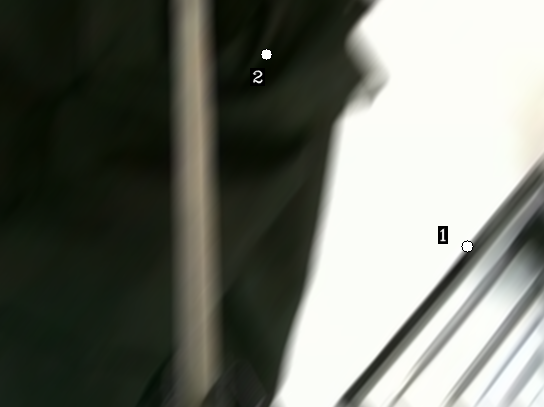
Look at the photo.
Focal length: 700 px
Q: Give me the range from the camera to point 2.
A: 26.9 centimeters.
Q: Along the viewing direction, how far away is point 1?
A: 52.1 centimeters.
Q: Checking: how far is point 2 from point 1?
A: 30.3 centimeters.
